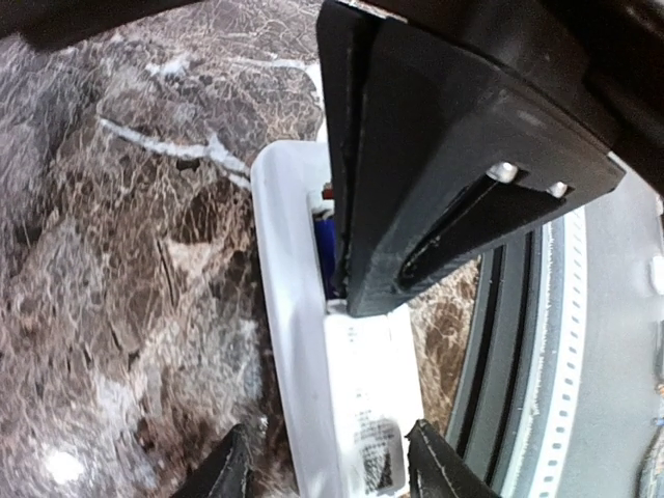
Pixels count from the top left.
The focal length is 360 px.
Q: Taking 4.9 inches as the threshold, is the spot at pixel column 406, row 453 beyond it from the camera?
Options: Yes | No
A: No
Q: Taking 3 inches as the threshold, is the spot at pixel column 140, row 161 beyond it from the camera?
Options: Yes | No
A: Yes
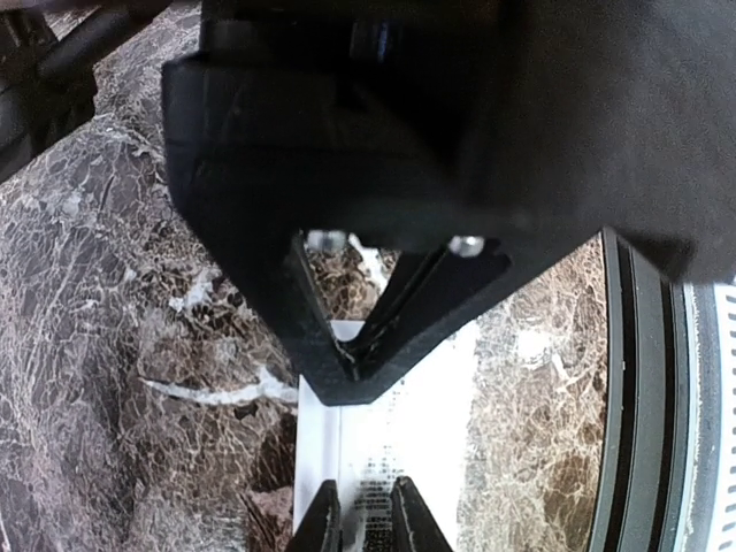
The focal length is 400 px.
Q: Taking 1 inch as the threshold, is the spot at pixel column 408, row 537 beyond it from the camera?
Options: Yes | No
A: Yes
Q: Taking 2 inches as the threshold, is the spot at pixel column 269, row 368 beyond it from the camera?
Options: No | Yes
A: Yes
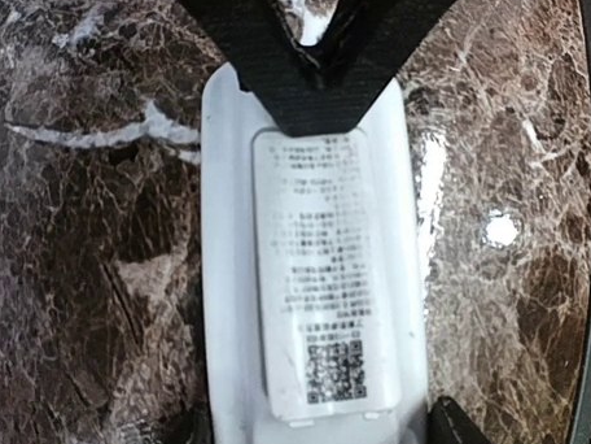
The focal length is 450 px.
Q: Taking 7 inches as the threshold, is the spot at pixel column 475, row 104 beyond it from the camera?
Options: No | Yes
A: No
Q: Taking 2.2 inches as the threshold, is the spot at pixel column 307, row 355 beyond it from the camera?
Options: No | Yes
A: Yes
